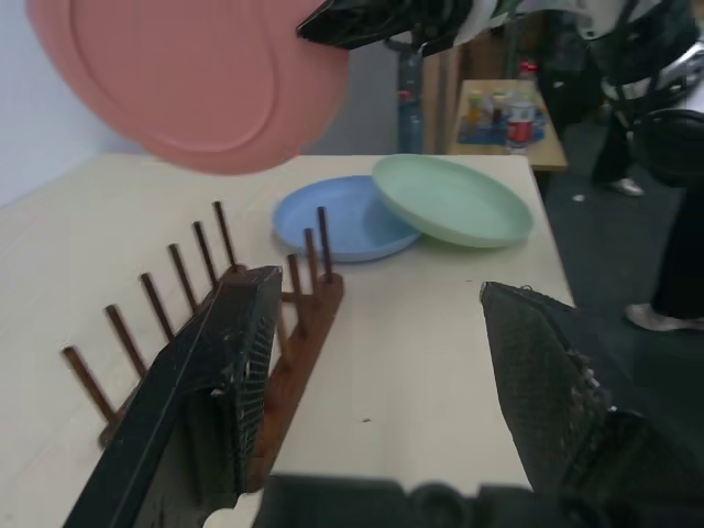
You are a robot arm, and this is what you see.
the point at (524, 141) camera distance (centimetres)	109.0
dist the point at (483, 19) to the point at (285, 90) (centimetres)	12.7
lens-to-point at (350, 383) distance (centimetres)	31.2
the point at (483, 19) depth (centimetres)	25.6
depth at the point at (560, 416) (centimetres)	6.9
